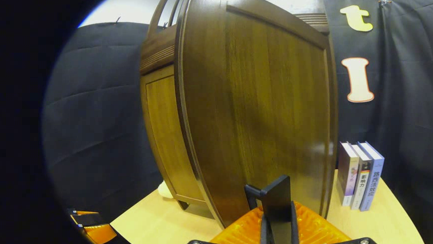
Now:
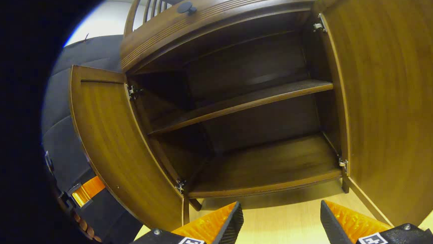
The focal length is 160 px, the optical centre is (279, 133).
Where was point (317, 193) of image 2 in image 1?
hidden
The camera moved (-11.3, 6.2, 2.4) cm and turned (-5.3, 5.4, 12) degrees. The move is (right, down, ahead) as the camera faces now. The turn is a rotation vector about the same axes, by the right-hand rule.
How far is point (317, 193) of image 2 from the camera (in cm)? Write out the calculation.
Same point in image 1: hidden, so can't triangulate
Estimated depth ≈ 51.2 cm
